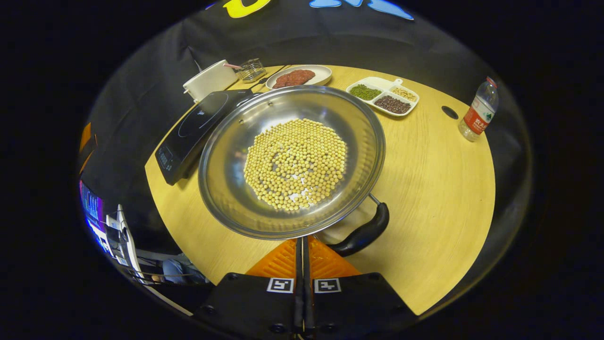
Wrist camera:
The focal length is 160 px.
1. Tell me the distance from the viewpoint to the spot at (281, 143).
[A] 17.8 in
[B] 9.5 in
B
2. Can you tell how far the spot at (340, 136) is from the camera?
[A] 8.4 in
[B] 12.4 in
A
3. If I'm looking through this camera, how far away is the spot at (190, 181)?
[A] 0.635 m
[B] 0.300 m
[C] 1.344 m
B
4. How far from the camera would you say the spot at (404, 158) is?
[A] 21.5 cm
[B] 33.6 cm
A
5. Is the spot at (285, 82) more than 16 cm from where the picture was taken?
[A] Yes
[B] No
A
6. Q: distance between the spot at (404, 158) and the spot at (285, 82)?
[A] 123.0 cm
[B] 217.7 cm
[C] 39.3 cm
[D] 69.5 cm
C
